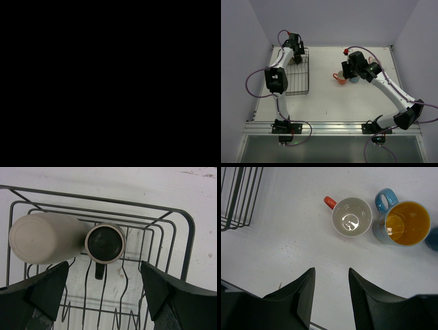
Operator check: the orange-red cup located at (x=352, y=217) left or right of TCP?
right
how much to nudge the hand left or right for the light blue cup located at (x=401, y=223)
right: 0.18 m
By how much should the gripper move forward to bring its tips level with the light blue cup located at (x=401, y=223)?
0.19 m
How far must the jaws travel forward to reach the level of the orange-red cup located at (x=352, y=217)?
0.22 m
